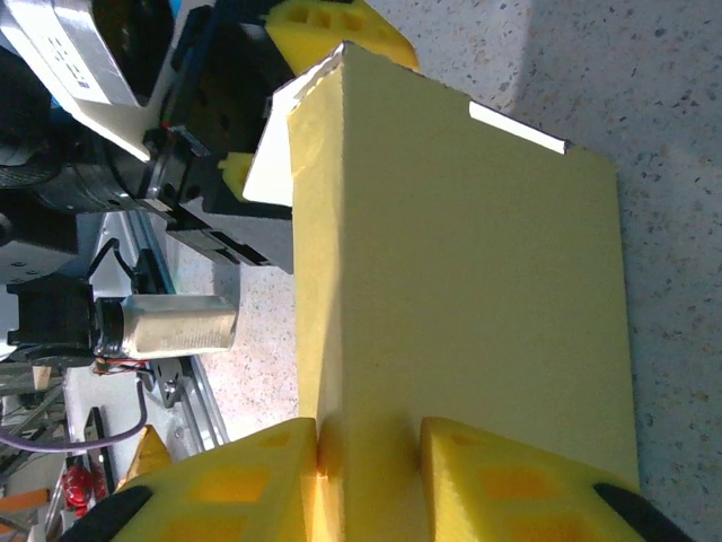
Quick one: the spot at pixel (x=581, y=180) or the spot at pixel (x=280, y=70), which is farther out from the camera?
the spot at pixel (x=280, y=70)

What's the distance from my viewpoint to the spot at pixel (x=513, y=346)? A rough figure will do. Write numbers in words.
twelve centimetres

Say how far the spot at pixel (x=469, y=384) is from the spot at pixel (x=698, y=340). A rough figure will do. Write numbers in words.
ten centimetres

